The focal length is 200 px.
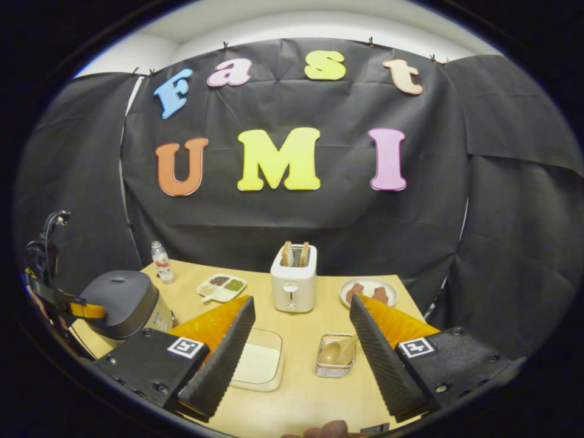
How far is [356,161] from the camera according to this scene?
32.57 inches

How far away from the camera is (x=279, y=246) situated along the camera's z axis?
934 mm

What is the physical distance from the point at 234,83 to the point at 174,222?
0.886 metres

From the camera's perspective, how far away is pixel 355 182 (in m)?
0.845

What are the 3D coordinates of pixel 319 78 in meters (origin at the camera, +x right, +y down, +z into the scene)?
(0.126, -0.819, 0.752)

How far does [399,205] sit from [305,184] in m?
0.460

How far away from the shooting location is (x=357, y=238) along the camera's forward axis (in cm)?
89.2

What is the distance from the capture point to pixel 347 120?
80.2cm

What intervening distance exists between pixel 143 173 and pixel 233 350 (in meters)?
1.200

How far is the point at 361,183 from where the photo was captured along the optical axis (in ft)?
2.763

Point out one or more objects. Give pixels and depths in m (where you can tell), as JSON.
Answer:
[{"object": "clear chopstick holder", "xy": [335, 364]}, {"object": "wooden table", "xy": [306, 396]}, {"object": "cooker", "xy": [121, 301]}, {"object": "white toaster", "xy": [293, 283], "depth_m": 0.524}, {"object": "small bottle", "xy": [162, 261], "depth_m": 0.633}]

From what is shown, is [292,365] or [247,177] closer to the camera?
[292,365]

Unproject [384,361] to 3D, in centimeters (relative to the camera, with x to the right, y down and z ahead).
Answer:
(4.1, 7.4, 5.9)

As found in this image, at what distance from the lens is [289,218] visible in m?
0.906

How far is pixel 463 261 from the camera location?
71.1 centimetres

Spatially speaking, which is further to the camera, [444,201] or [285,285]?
[444,201]

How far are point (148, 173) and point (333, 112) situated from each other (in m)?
1.050
